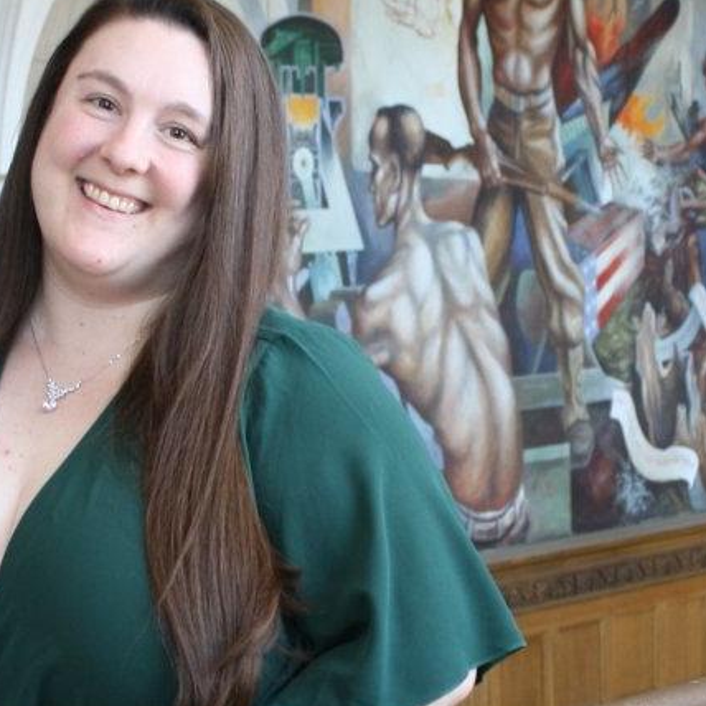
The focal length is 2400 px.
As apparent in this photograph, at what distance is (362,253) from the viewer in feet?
30.0

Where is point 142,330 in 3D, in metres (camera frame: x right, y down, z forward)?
(-0.18, -0.02, 2.05)

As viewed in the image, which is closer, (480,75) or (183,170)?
(183,170)

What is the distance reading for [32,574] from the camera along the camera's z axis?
1.93 m

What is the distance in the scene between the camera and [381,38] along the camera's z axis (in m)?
9.28

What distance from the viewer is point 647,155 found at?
10734mm

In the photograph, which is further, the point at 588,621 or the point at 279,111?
the point at 588,621

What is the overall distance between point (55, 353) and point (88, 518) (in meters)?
0.19

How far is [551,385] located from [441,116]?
1.35 meters

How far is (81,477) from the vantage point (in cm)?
197

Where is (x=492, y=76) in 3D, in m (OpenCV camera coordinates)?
(0.57, -1.12, 9.82)

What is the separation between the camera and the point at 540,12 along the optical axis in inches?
397

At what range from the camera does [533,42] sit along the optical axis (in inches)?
396

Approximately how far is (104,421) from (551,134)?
8.27m

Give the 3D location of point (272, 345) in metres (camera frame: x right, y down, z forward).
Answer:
(-0.07, -0.01, 2.00)

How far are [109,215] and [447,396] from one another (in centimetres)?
763

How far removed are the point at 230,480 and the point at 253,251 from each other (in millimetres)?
197

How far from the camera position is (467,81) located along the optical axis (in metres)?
9.69

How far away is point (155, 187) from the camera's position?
1.98 meters

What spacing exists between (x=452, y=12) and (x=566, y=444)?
1.96 m
